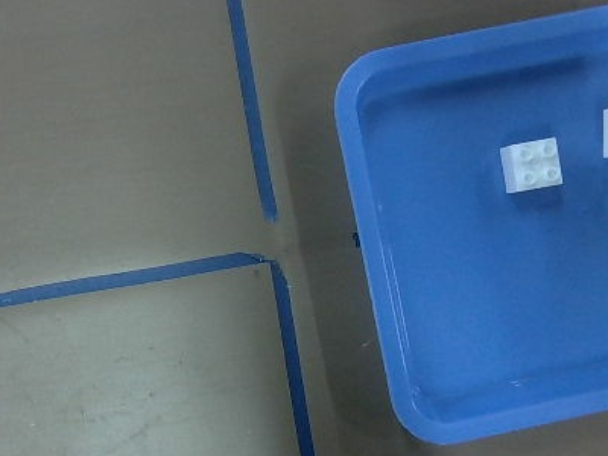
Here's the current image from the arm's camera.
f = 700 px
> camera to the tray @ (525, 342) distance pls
about 51.1 cm
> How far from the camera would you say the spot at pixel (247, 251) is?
about 49.0 cm
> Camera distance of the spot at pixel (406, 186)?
about 50.1 cm
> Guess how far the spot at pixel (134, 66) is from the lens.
about 48.2 cm
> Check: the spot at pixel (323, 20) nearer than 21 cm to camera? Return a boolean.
false
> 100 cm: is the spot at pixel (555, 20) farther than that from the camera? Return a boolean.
false
